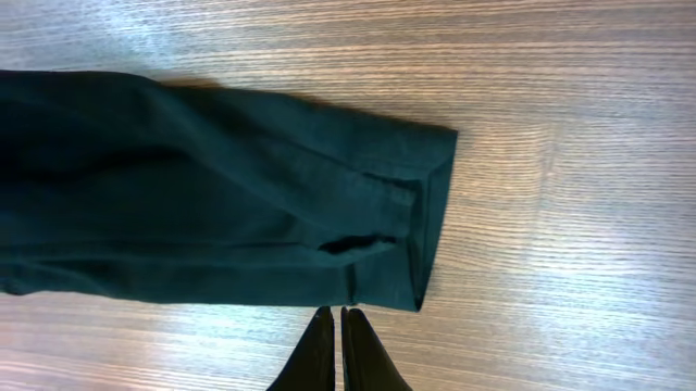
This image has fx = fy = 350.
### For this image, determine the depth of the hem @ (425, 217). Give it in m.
0.234 m

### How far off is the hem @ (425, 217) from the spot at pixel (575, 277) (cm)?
11.1 cm

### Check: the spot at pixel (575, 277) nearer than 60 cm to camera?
yes

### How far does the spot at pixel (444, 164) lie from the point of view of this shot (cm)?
22.0 cm

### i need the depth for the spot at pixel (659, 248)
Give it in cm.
22.1 cm

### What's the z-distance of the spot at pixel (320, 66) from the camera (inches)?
8.5 in

